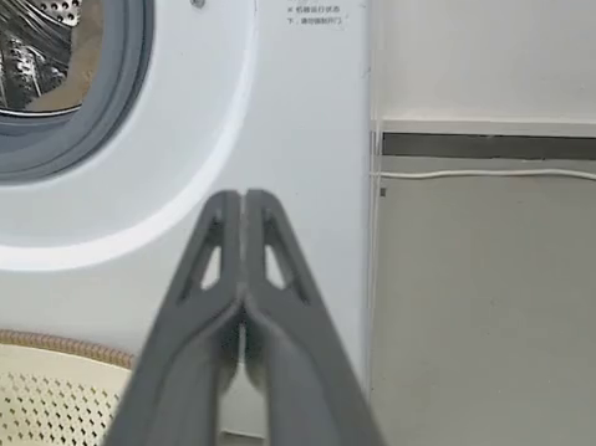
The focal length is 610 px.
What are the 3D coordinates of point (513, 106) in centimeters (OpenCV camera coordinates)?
(31.6, -17.6, 93.3)

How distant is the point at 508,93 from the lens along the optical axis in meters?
0.92

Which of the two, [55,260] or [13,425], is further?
[13,425]

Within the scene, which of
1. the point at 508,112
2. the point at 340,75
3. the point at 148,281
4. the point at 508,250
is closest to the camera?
the point at 340,75

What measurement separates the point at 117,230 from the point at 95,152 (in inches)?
2.75

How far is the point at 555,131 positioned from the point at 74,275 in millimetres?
739

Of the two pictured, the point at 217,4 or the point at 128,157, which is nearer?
the point at 217,4

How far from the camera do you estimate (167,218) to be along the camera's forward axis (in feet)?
1.47

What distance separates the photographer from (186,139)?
413mm

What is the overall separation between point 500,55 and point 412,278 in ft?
1.14

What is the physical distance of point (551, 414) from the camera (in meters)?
0.66

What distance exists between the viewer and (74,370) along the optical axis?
1.830 feet

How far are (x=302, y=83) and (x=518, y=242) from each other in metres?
0.59

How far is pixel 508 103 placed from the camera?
93.1 centimetres

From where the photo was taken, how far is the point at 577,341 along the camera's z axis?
0.73 metres

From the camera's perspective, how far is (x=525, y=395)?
0.68 meters

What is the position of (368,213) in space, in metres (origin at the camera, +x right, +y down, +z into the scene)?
(0.045, -0.007, 0.413)

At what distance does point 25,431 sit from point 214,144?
411 millimetres

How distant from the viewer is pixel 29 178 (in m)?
0.46

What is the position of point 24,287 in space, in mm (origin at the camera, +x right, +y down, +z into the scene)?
(-242, 58, 518)

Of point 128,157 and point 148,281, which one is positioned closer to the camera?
point 128,157

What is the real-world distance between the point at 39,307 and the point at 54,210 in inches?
4.29

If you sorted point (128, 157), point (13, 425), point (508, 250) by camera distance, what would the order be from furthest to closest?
point (508, 250) > point (13, 425) > point (128, 157)
